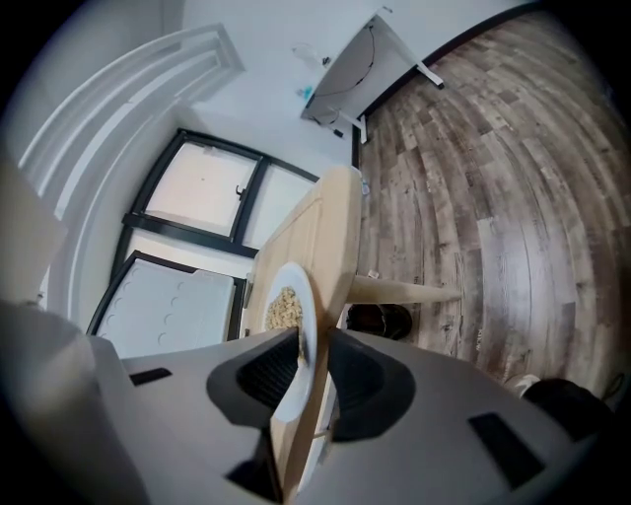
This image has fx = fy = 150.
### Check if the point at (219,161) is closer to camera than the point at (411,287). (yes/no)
no

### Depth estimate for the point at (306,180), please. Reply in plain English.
Close to 141.5 cm.

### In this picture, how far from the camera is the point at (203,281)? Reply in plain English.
The point at (203,281) sits about 41.9 cm away.

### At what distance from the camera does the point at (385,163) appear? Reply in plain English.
It's 107.5 cm away.

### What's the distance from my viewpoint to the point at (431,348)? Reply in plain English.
Its depth is about 51.1 cm.

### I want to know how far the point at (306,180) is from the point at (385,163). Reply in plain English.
approx 76.2 cm

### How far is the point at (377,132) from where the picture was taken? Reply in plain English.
It's about 122.0 cm away.

